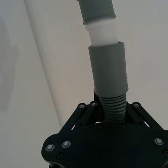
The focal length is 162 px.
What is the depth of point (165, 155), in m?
0.093
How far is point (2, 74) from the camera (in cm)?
20.9
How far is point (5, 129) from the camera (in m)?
0.205
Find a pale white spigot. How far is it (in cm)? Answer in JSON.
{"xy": [101, 32], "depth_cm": 13.0}
